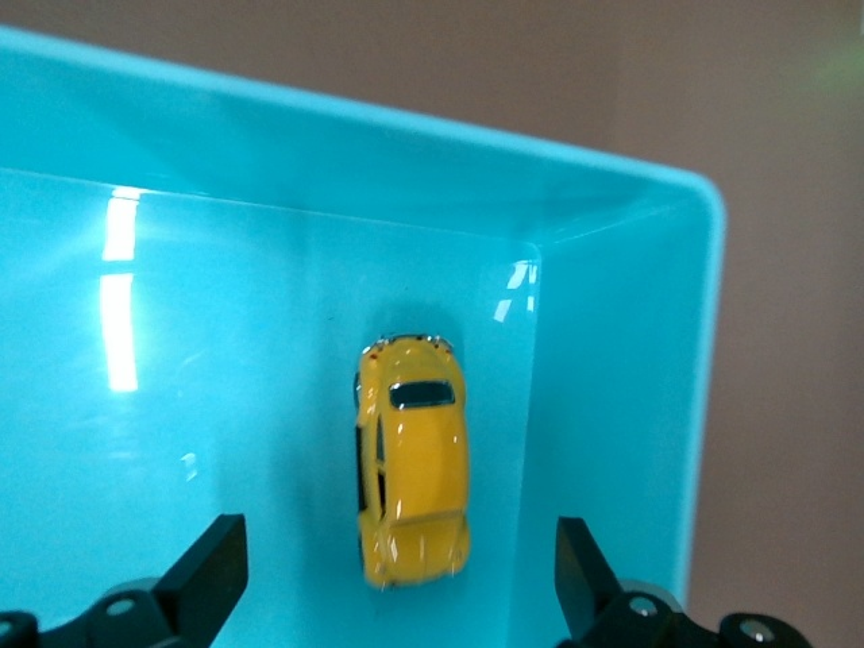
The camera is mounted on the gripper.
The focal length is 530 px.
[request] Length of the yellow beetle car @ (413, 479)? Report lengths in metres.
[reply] 0.087 m.
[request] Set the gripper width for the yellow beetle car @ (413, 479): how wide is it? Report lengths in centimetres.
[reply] 4.0 cm.
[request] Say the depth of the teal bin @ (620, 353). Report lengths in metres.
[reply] 0.191 m.
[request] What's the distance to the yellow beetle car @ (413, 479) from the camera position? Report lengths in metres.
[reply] 0.178 m.
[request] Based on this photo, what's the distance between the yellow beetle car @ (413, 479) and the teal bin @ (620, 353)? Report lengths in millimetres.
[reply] 87 mm.
